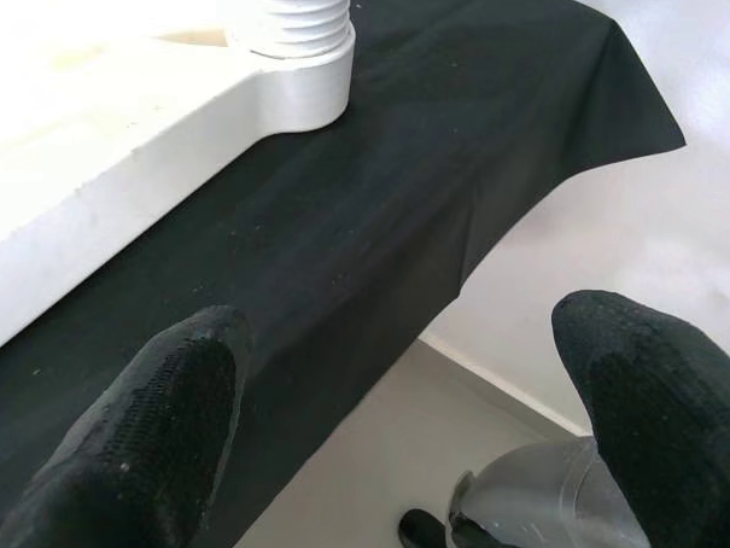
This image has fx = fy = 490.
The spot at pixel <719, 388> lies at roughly 2.5 inches from the camera.
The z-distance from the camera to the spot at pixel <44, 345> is 6.7 inches.
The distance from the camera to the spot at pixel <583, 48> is 12.8 inches.
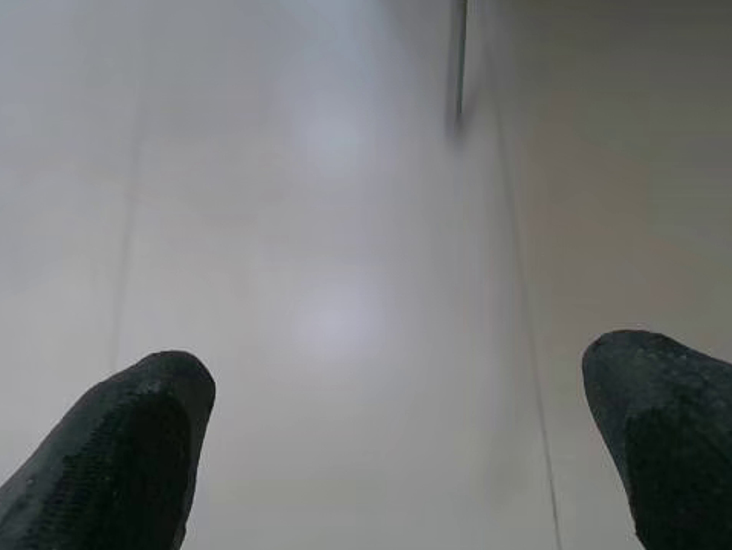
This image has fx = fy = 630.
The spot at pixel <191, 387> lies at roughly 3.5 inches from the camera.
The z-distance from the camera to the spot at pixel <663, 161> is 32.7 inches.
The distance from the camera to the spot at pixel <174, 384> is 3.3 inches.
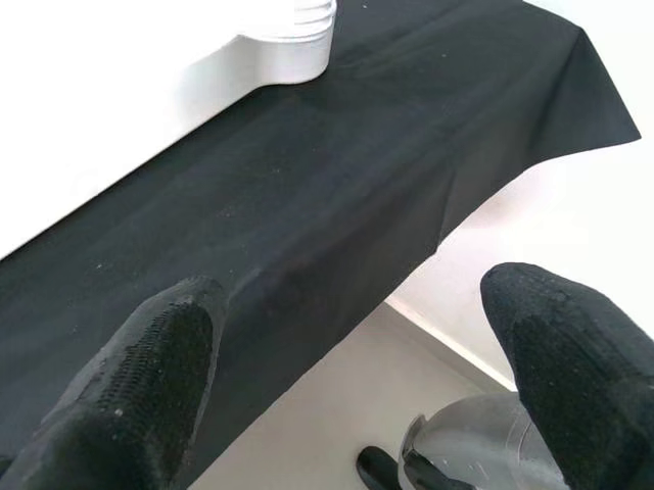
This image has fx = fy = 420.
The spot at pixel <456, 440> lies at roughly 14.8 inches from the camera.
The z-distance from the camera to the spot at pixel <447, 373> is 33.5 inches.
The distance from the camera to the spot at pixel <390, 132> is 9.9 inches.
